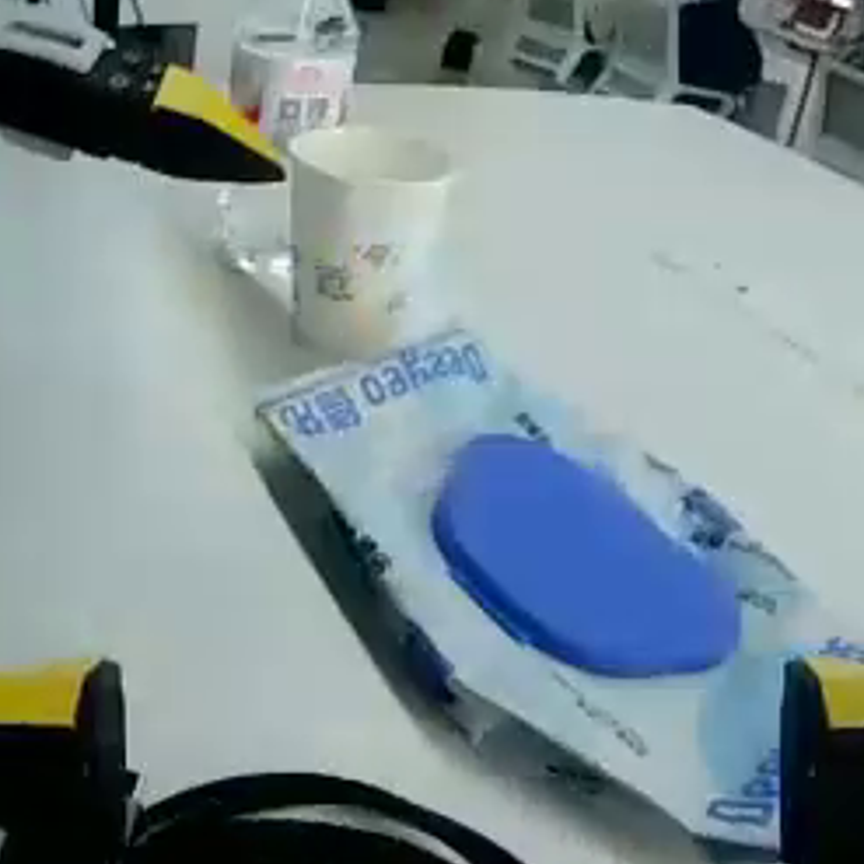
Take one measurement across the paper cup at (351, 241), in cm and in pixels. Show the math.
Real size: about 5.9 cm
Opposite edges: (292, 241), (438, 241)
Apparent size = 438 - 292 = 146 px
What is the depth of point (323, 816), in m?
0.144
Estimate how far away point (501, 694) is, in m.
0.165
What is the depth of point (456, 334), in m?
0.295
